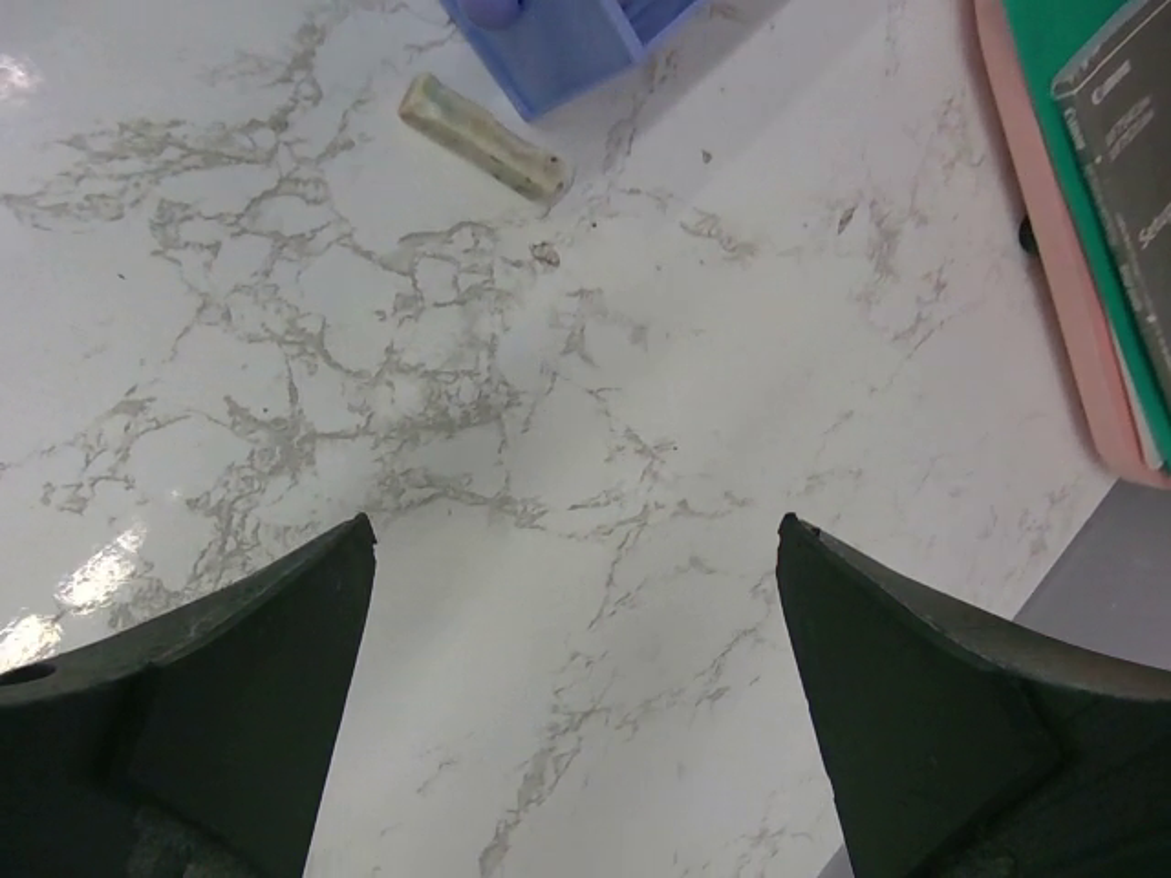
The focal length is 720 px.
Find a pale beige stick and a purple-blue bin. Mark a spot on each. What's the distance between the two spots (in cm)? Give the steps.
Pale beige stick: pixel (452, 119), depth ≈ 22.3 cm
Purple-blue bin: pixel (546, 50), depth ≈ 21.4 cm
Difference across the image ≈ 3.4 cm
Depth difference = 22.3 − 21.4 = 0.9 cm
Straight-line distance = √(difference across the image² + depth difference²) = √(3.4² + 0.9²) = 3.5 cm
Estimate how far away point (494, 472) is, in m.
0.27
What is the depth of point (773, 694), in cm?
35.2
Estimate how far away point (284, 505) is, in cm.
23.7
